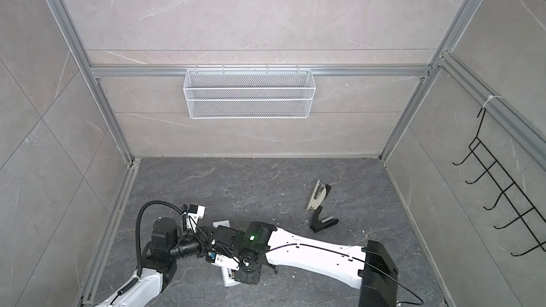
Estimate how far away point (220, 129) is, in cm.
114.9
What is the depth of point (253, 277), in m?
0.688
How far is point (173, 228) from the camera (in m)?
0.664
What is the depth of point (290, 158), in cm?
122.8
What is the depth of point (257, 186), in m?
1.124
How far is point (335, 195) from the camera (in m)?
1.106
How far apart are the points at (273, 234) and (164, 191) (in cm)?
69.2
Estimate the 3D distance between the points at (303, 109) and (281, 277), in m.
0.596
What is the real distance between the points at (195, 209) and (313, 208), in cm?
47.6
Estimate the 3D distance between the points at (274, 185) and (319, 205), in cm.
20.3
